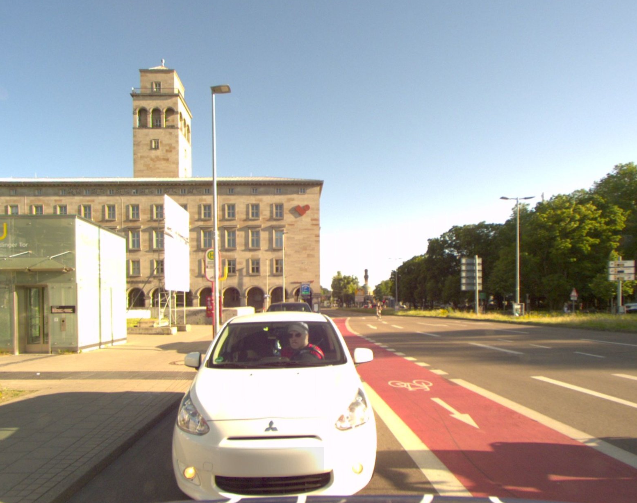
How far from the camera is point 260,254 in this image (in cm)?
5617

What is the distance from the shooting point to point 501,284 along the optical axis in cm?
5622

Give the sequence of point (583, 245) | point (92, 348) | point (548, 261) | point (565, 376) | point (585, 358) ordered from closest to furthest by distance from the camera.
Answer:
point (565, 376) → point (585, 358) → point (92, 348) → point (583, 245) → point (548, 261)

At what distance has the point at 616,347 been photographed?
38.9 feet

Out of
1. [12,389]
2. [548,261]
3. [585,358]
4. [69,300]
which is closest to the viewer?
[12,389]

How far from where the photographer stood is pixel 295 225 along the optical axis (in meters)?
57.1

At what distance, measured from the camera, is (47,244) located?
36.2ft

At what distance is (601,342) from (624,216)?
50378 millimetres

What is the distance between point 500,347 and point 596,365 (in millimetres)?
3618

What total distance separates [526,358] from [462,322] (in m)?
17.3

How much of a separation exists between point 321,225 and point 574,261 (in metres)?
38.9

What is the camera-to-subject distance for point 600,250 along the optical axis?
57.8 meters

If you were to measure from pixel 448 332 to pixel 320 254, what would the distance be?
3845 cm

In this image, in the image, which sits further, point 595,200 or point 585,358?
point 595,200

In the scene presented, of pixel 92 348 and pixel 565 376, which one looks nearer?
pixel 565 376

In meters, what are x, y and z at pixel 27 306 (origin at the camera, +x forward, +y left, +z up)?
(11.40, 9.32, -1.74)

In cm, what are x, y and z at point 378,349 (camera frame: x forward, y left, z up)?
(1289, -207, -348)

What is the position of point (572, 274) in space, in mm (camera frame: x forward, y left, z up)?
(54349, -35593, -3491)

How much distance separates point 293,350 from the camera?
4319 millimetres

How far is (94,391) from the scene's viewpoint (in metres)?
6.48

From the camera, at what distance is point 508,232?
73629mm

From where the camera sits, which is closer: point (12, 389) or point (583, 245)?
point (12, 389)

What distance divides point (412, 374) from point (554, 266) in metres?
63.2
